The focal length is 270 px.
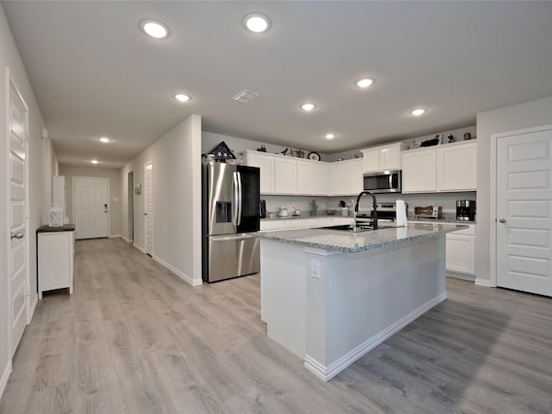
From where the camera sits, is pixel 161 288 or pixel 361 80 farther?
pixel 161 288

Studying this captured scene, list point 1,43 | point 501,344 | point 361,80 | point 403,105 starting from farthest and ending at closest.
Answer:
point 403,105, point 361,80, point 501,344, point 1,43

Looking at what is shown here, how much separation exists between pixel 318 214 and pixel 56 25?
17.7ft

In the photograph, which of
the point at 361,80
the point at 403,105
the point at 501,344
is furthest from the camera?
the point at 403,105

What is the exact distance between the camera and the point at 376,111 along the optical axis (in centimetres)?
366

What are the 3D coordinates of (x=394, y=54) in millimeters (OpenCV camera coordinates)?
(998, -1285, 2261)

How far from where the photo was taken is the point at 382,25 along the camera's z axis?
1898mm

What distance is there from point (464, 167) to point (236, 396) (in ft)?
14.2

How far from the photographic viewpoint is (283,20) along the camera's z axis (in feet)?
6.05

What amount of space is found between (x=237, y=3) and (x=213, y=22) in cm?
26

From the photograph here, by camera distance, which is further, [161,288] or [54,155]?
[54,155]

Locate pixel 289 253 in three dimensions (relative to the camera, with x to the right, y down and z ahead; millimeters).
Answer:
(107, 369, 2122)

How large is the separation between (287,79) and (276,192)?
8.82 feet

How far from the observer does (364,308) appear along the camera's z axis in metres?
2.10

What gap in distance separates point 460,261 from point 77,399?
463cm

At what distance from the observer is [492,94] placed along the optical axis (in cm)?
310

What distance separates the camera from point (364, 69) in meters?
2.50

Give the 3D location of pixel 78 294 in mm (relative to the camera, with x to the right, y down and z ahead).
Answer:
(-2548, 1124, 3468)

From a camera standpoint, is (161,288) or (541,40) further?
(161,288)

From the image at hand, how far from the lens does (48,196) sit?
4563 millimetres

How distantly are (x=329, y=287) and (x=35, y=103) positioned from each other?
3.98m

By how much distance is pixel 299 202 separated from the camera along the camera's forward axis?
6099 millimetres

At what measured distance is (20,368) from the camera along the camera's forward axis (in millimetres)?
1903
